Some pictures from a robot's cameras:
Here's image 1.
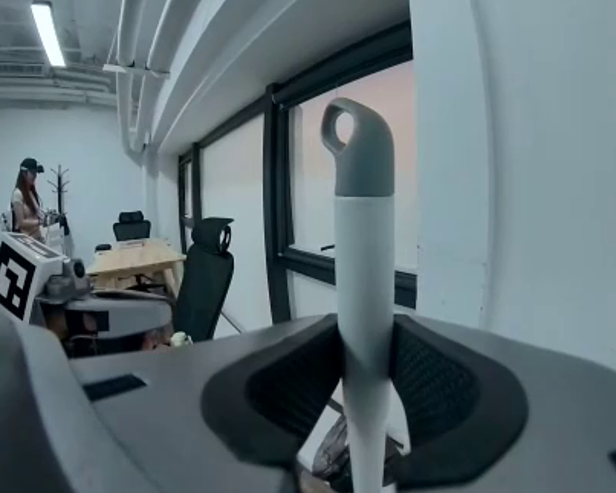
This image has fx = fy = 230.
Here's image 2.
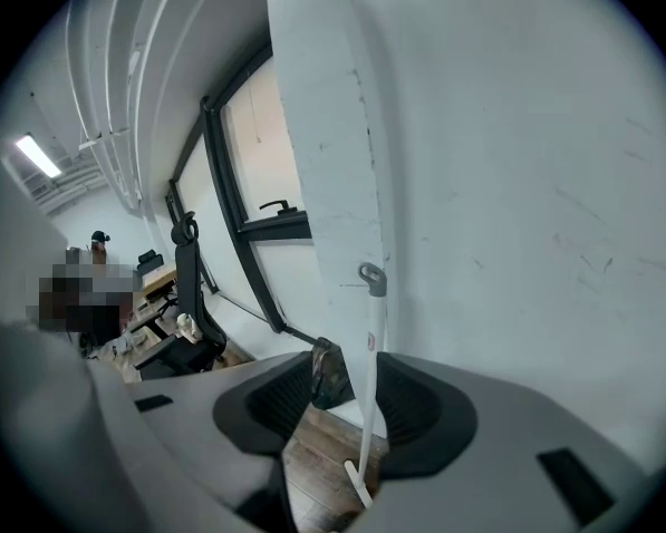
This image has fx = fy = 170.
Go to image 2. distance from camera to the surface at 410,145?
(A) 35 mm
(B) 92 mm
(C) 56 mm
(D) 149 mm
D
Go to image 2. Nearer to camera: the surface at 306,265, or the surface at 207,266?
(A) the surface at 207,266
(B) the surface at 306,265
B
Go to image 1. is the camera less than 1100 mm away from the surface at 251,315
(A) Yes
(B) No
B
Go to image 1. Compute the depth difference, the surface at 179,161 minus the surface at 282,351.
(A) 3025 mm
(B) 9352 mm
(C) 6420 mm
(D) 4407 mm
A
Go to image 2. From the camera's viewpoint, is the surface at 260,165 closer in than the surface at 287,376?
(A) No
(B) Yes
A
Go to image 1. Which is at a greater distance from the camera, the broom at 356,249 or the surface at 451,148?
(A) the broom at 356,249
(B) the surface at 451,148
B
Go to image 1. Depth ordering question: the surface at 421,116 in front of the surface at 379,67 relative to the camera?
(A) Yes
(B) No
A
